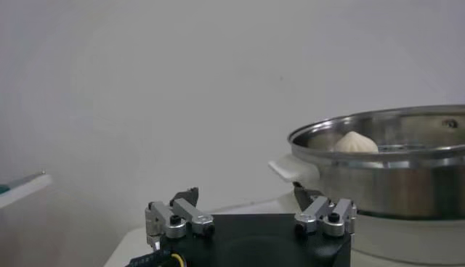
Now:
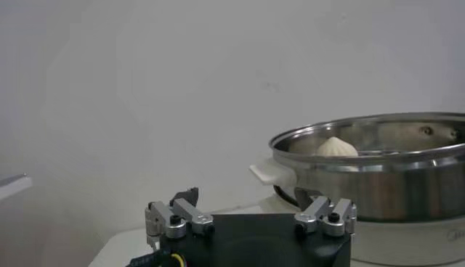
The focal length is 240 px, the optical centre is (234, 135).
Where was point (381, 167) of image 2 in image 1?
[407, 163]
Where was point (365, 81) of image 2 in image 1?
[381, 74]
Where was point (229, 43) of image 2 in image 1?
[242, 38]
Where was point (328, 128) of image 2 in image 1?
[347, 122]
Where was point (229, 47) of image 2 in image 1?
[242, 42]
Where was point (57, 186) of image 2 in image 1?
[75, 184]
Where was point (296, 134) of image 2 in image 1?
[314, 129]
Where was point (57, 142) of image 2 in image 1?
[75, 141]
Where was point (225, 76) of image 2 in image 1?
[238, 72]
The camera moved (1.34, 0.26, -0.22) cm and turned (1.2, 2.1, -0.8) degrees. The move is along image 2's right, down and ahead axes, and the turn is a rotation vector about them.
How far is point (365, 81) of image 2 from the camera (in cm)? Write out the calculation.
In image 1: (381, 74)
Lens distortion: small
With the camera's turn undone = (381, 74) rotated by (-1.2, -2.1, 0.8) degrees = (369, 83)
Parallax in x = 369 - 365 = 4 px, too small to triangulate
Depth by eye ~ 64.9 cm
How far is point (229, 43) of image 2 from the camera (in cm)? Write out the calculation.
In image 1: (242, 38)
Lens distortion: small
With the camera's turn undone = (242, 38) rotated by (-1.2, -2.1, 0.8) degrees = (234, 44)
Parallax in x = 234 - 229 = 5 px, too small to triangulate
Depth by eye ~ 60.3 cm
